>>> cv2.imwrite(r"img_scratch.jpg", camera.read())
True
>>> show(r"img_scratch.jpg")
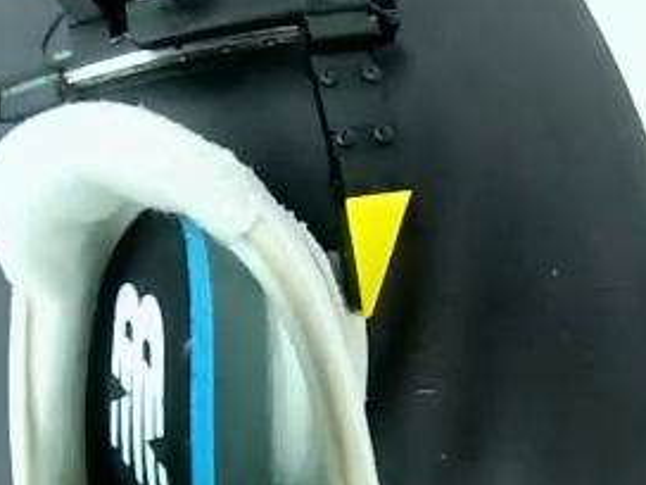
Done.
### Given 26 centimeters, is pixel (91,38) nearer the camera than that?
yes

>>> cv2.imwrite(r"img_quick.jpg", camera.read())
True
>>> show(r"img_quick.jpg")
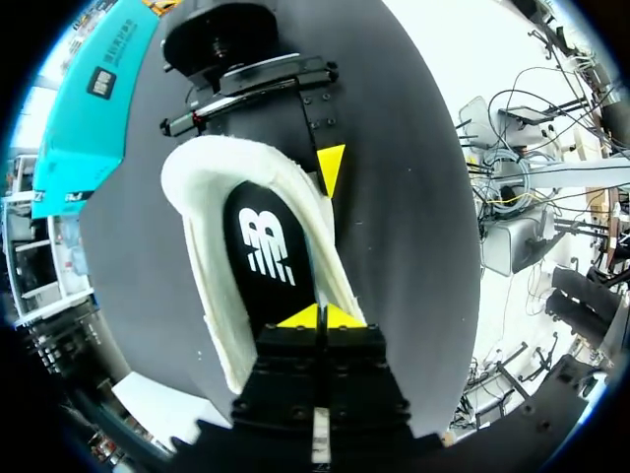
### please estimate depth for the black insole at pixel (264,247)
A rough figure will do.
14 centimeters

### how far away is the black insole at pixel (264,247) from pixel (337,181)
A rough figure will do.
8 centimeters

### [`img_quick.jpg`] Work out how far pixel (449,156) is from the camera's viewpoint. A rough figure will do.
16 centimeters

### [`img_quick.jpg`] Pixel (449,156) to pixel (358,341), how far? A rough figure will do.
18 centimeters

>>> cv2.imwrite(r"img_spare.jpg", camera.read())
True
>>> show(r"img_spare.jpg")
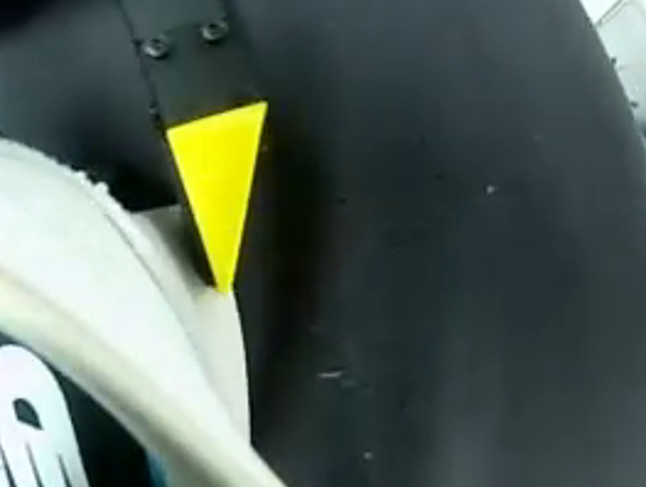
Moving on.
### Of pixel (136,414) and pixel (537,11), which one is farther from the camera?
pixel (537,11)

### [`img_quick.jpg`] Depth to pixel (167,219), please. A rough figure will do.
19 centimeters

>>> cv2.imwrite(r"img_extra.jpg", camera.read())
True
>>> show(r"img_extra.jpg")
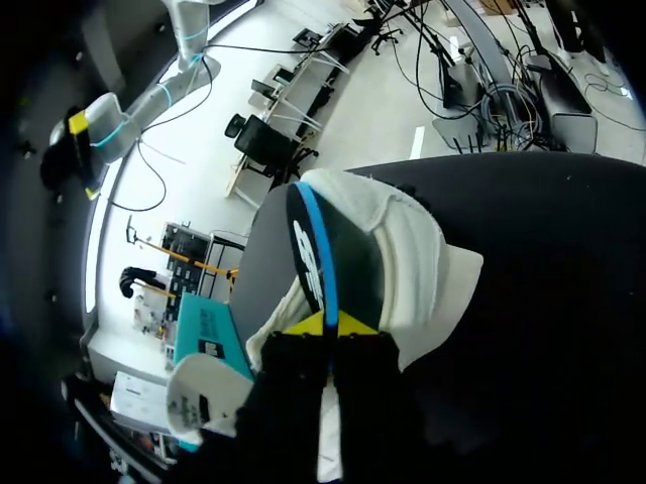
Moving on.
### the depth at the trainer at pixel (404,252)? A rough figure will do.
9 centimeters

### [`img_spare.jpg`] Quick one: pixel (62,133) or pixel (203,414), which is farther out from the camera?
pixel (62,133)

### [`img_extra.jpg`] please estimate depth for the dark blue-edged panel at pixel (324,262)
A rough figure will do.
9 centimeters

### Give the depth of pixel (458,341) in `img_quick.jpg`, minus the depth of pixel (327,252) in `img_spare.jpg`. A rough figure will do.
5 centimeters

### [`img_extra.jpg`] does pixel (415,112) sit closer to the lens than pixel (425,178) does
no

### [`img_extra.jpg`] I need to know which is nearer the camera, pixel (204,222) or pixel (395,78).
pixel (395,78)

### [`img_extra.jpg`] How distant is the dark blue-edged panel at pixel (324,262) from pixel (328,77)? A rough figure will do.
454 centimeters

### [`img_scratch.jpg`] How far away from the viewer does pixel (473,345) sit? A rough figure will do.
17 centimeters

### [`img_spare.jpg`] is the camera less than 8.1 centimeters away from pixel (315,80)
no

